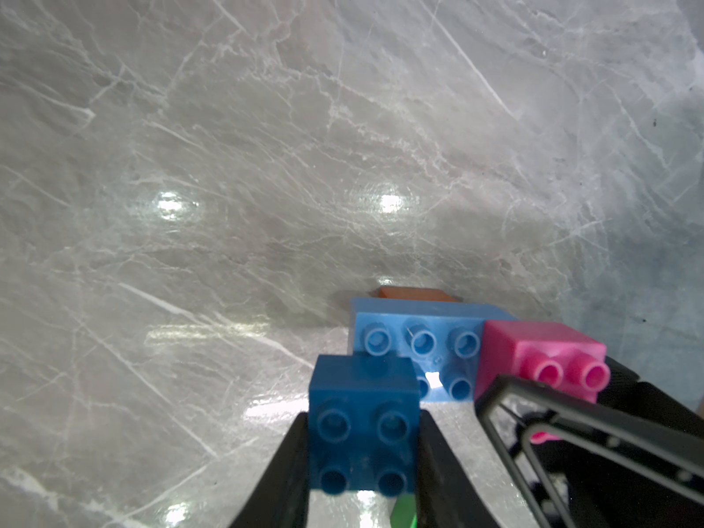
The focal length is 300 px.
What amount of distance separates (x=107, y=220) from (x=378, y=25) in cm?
14.1

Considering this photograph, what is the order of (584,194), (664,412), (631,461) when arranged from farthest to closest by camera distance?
(584,194) > (664,412) > (631,461)

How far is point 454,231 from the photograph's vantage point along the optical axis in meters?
0.144

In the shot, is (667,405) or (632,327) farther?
(632,327)

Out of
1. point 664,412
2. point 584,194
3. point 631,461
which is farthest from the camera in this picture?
point 584,194

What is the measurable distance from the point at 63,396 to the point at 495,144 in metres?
0.226

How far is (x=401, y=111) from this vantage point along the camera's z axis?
135 millimetres

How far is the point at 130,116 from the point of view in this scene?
4.95 inches

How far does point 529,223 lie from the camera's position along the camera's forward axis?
14.7cm

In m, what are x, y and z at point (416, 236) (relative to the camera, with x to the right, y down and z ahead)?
(0.031, -0.013, 0.142)

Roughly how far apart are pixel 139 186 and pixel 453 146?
0.461ft

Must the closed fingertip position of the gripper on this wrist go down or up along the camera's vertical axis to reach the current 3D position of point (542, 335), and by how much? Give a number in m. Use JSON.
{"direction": "up", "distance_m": 0.027}

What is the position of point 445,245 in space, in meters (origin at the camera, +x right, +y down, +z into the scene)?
(0.046, -0.008, 0.144)

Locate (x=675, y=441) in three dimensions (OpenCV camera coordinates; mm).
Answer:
(86, 44, 76)

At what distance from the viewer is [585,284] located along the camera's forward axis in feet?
0.505

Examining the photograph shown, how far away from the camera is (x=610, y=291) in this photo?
0.156 meters

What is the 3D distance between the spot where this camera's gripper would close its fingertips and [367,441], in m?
0.014

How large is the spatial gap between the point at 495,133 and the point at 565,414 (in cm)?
11.5

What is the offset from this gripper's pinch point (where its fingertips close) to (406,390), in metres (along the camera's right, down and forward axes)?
(0.011, -0.016, -0.014)

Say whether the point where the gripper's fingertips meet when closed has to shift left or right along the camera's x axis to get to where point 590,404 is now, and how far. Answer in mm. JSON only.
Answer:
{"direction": "right", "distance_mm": 64}

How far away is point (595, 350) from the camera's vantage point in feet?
0.302

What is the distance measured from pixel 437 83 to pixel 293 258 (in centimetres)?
10.1

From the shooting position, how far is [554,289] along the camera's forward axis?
6.01 inches

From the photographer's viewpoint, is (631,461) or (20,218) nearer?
(631,461)

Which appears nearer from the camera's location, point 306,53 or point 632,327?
point 306,53

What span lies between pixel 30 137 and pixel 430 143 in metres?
0.167

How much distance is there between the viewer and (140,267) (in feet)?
0.437
